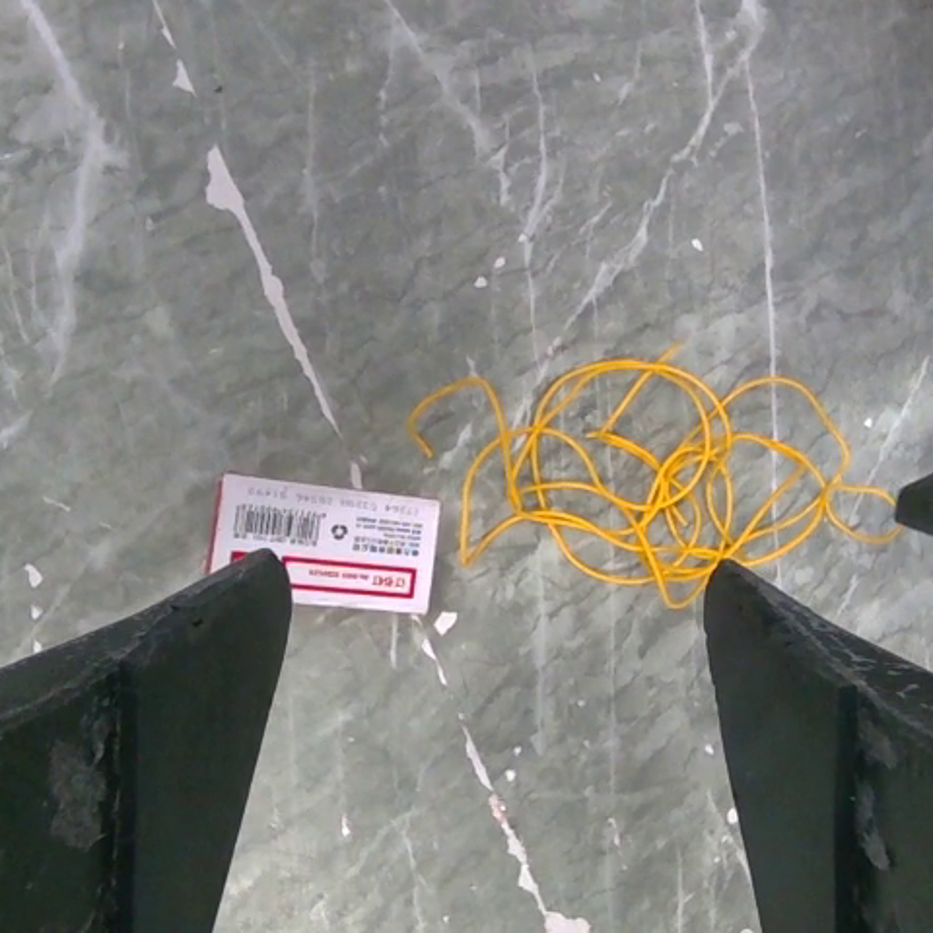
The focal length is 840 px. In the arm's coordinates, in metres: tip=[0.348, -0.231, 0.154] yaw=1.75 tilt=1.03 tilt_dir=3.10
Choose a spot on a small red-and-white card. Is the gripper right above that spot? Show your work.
Small red-and-white card: pixel (350, 539)
Spot straight below the gripper: (372, 565)
Gap right in the picture ~ -0.008 m
Gap up in the picture ~ 0.008 m
Picture right, in the arm's axes = (cos(yaw), sin(yaw)) = (cos(1.75), sin(1.75)) = (-0.178, 0.984)
Picture up, in the arm's axes = (-sin(yaw), cos(yaw)) = (-0.984, -0.178)
Move = gap right * picture right + gap up * picture up = -0.008 * (-0.178, 0.984) + 0.008 * (-0.984, -0.178) = (-0.006, -0.009) m
New position = tip + move = (0.348, -0.231) + (-0.006, -0.009) = (0.342, -0.240) m
Length of the move = sqrt((-0.006)**2 + (-0.009)**2) = 0.011 m
Lined up (within 0.02 m)? 0.011 < 0.02, so yes
